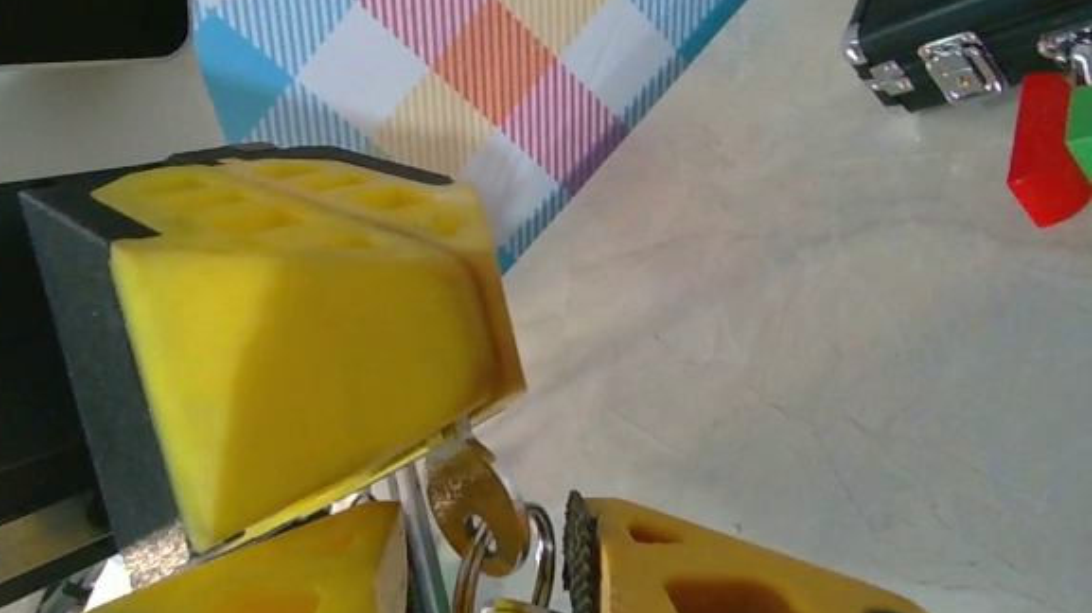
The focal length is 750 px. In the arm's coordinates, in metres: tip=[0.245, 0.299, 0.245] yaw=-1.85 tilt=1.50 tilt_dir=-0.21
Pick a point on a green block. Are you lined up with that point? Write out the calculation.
Green block: at (1081, 101)
Where the gripper would land if lowered vertically: (489, 540)
Offset right in the picture: about 0.157 m
Offset up in the picture: about 0.232 m
Picture right, in the arm's axes = (cos(yaw), sin(yaw)) = (cos(-1.85), sin(-1.85)) = (-0.276, -0.961)
Picture up, in the arm's axes = (-sin(yaw), cos(yaw)) = (0.961, -0.276)
Move = offset right * picture right + offset up * picture up = 0.157 * (-0.276, -0.961) + 0.232 * (0.961, -0.276) = (0.180, -0.215) m
New position = tip + move = (0.245, 0.299) + (0.180, -0.215) = (0.425, 0.084) m
Distance to move = sqrt(0.180^2 + (-0.215)^2) = 0.280 m
Lined up (within 0.02 m)? 0.280 >= 0.02, so no
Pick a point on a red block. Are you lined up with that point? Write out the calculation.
Red block: at (1047, 182)
Where the gripper would land if lowered vertically: (489, 540)
Offset right in the picture: about 0.128 m
Offset up in the picture: about 0.215 m
Picture right, in the arm's axes = (cos(yaw), sin(yaw)) = (cos(-1.85), sin(-1.85)) = (-0.276, -0.961)
Picture up, in the arm's axes = (-sin(yaw), cos(yaw)) = (0.961, -0.276)
Move = offset right * picture right + offset up * picture up = 0.128 * (-0.276, -0.961) + 0.215 * (0.961, -0.276) = (0.171, -0.182) m
New position = tip + move = (0.245, 0.299) + (0.171, -0.182) = (0.416, 0.117) m
Distance to move = sqrt(0.171^2 + (-0.182)^2) = 0.250 m
Lined up (within 0.02 m)? 0.250 >= 0.02, so no
